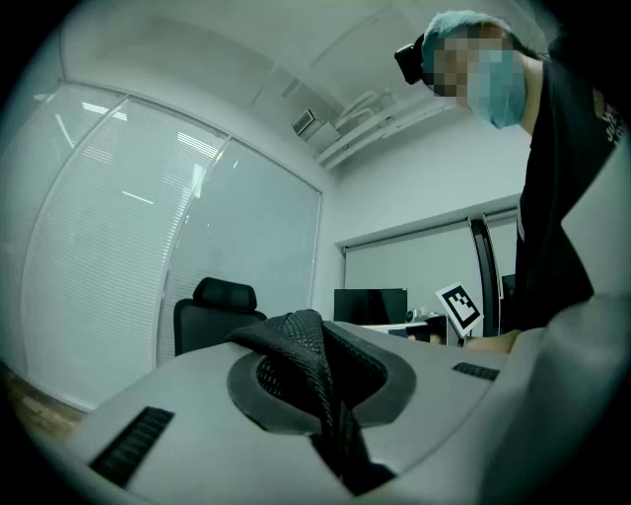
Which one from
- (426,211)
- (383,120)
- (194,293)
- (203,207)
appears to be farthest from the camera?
(383,120)

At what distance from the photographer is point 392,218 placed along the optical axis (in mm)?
1342

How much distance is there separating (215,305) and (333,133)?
2.233 meters

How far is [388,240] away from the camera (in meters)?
1.465

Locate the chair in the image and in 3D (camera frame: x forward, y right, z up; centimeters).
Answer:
[213, 317], at (69.0, -56.5, -36.8)

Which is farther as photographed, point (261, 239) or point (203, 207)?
point (261, 239)

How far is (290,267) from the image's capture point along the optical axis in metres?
1.307

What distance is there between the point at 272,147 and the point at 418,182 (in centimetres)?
157.4

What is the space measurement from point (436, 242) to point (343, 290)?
94.7 centimetres

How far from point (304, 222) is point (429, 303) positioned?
138.5cm

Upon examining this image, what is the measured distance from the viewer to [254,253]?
1.110 metres

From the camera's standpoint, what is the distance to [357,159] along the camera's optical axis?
199.3 centimetres

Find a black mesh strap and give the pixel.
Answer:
(295, 345)

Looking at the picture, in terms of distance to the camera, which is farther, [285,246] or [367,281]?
[367,281]

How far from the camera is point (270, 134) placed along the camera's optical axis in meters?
1.419

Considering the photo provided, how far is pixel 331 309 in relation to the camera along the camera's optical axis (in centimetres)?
151.4

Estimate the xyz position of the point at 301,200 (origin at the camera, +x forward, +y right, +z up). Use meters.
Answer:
(1.557, -0.156, 0.543)

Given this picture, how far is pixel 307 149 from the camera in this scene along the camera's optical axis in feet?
5.886

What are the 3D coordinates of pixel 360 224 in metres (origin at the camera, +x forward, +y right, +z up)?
(1.610, 0.499, 0.296)
